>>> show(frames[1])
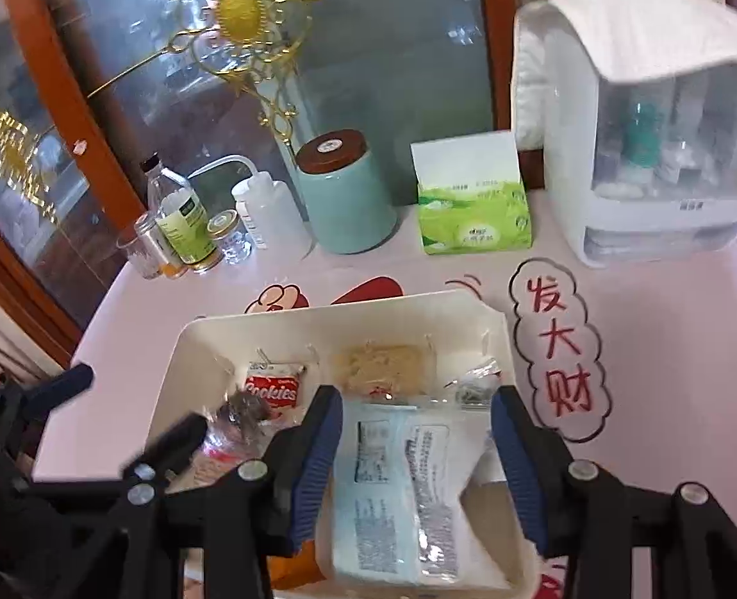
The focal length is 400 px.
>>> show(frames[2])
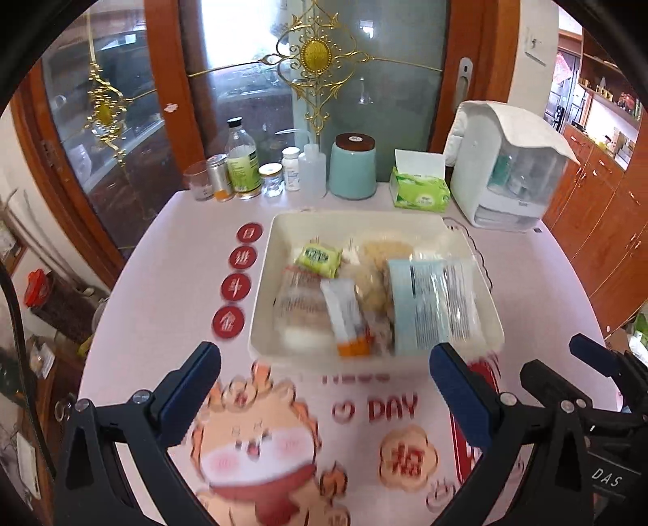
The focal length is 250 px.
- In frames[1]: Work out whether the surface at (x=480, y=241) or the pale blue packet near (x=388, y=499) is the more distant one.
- The surface at (x=480, y=241).
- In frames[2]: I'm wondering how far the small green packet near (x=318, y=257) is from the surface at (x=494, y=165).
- Approx. 39.7 cm.
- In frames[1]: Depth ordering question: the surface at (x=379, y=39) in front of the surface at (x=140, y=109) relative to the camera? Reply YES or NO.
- YES.
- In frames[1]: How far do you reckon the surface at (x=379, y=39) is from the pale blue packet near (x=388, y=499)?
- Approx. 48.7 cm.
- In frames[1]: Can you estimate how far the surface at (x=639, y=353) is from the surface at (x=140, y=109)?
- Approx. 73.3 cm.
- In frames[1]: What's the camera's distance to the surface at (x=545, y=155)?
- Approx. 41.8 cm.
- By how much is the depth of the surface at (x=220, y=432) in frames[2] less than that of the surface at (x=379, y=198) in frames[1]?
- 21.3 cm.
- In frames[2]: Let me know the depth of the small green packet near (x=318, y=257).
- Approx. 37.7 cm.
